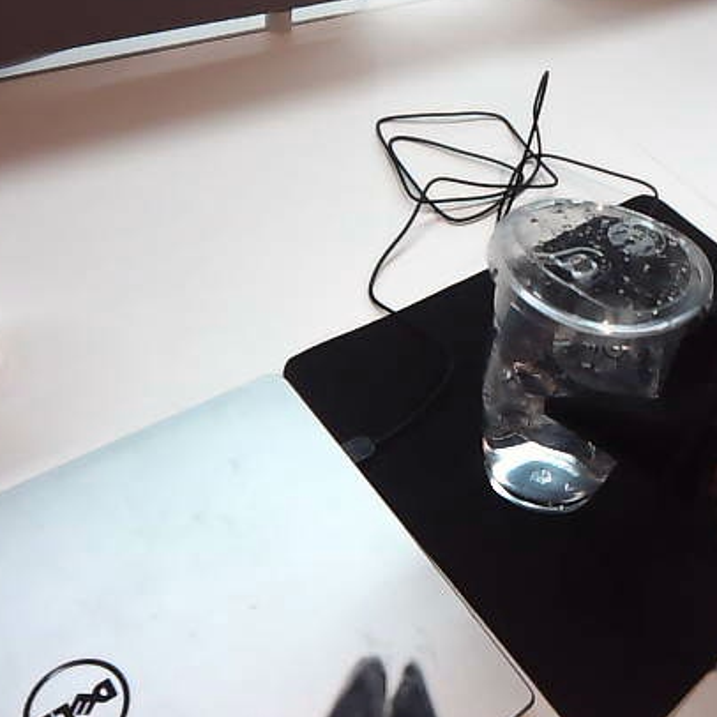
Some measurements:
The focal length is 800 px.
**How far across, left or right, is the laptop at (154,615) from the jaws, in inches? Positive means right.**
-5.3

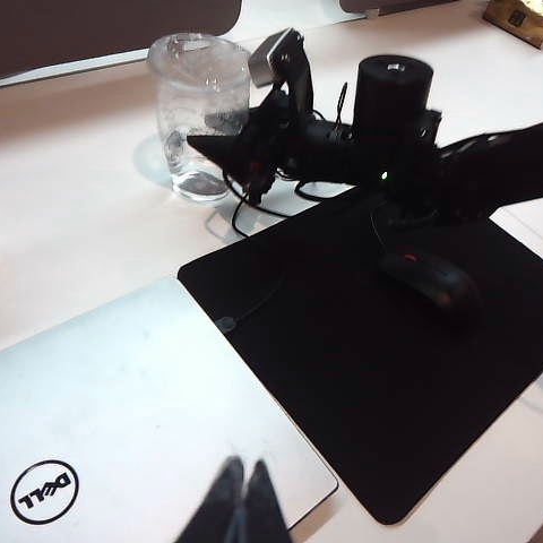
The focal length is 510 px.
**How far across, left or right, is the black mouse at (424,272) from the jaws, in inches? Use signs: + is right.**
5.2

